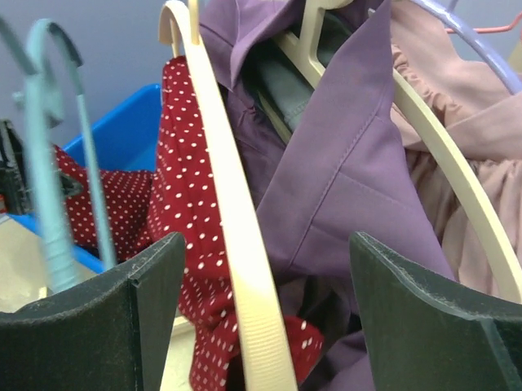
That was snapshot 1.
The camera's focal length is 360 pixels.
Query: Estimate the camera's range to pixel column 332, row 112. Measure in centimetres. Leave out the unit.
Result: 21.3
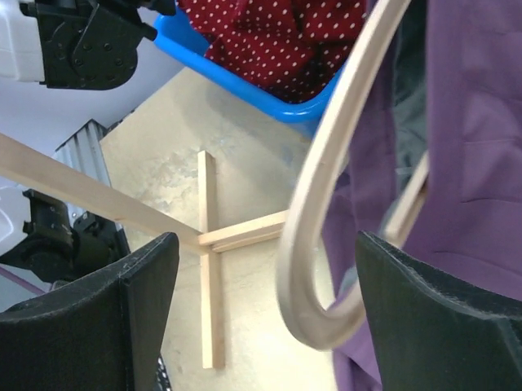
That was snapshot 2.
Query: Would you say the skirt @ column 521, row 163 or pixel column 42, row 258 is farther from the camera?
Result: pixel column 42, row 258
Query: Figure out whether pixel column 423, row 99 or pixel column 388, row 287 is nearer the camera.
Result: pixel column 388, row 287
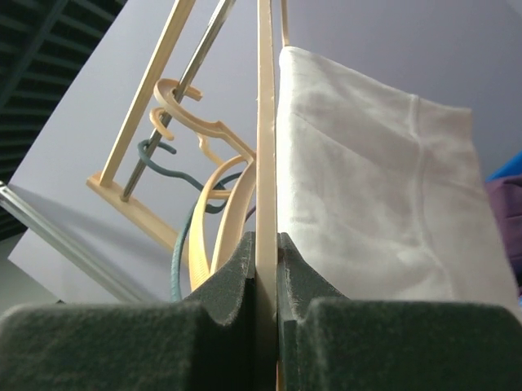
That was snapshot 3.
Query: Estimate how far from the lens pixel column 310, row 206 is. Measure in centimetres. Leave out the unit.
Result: 19.8
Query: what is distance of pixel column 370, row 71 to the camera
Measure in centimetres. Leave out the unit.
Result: 73.9
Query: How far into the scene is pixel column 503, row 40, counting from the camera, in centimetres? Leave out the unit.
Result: 68.6
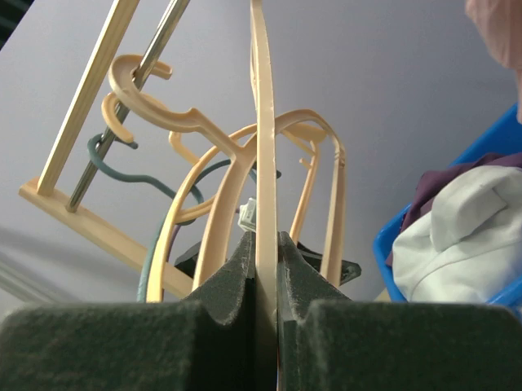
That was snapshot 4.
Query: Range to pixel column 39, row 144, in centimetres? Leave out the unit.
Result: 73.9
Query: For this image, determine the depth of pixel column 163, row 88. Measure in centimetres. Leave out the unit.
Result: 71.8
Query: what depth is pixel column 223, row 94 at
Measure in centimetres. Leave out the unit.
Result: 72.4
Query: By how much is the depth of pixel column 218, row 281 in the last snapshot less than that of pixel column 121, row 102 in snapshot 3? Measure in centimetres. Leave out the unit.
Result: 74.0
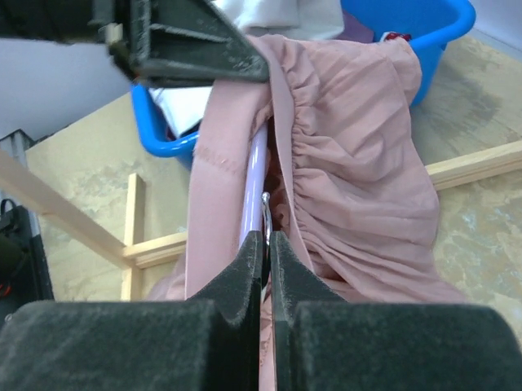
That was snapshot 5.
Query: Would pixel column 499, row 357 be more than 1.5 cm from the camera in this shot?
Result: Yes
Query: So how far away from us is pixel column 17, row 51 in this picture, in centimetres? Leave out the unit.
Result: 58.2
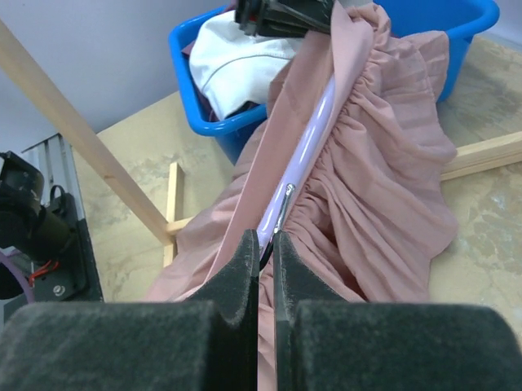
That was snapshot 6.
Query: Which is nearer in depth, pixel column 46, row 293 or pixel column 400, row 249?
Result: pixel column 400, row 249
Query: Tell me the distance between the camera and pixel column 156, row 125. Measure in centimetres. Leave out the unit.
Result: 65.3
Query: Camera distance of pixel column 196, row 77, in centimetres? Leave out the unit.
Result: 46.9
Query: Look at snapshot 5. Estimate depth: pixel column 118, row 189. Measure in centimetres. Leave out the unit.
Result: 52.7
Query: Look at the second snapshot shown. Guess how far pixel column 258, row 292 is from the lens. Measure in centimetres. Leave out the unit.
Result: 39.9
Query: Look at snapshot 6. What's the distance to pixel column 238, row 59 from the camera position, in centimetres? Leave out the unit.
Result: 42.2
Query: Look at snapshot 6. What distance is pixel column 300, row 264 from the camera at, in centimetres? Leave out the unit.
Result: 10.3
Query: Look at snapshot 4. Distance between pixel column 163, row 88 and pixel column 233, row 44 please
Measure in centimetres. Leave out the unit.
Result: 16.6
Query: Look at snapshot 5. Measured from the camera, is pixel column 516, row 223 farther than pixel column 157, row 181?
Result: No
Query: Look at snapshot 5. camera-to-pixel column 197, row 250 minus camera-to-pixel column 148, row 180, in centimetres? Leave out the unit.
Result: -29.3
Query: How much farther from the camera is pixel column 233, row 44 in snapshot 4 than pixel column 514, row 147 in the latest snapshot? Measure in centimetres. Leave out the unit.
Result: 31.2
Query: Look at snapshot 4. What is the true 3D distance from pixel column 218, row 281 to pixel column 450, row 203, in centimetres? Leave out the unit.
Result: 41.9
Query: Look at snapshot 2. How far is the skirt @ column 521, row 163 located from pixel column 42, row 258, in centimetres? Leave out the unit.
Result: 47.2
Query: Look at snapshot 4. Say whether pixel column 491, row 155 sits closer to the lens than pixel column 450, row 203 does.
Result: No
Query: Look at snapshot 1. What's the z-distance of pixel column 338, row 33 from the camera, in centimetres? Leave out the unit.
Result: 23.6
